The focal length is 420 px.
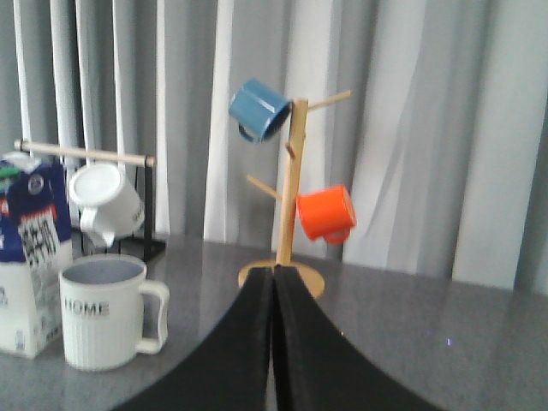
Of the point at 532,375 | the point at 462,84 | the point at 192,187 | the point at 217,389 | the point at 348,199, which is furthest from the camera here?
the point at 192,187

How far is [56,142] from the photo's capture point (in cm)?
90.2

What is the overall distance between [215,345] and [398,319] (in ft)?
1.820

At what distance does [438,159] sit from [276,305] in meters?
0.659

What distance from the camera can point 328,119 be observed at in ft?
2.284

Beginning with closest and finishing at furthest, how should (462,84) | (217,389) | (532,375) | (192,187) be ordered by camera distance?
(217,389)
(532,375)
(462,84)
(192,187)

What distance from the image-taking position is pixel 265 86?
1.985ft

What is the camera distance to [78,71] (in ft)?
2.685

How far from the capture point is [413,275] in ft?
2.362

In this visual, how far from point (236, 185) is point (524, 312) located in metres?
0.509

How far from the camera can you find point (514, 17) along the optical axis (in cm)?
61.1

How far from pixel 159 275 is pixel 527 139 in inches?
23.25

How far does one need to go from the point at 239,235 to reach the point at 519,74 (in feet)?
1.762

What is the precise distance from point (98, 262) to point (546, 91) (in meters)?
0.654

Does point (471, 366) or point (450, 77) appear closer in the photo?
point (471, 366)

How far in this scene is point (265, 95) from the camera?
1.928ft

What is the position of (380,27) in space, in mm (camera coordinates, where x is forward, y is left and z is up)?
(658, -170, 260)

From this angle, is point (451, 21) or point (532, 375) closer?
point (532, 375)

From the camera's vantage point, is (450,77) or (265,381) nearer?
(265,381)

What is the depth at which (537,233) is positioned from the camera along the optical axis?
68.2 cm

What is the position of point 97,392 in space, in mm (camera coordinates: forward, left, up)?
(400, 163, -185)

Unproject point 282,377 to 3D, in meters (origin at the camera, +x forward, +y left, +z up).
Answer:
(0.084, -0.002, -0.036)

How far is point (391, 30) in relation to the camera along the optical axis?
0.645 m
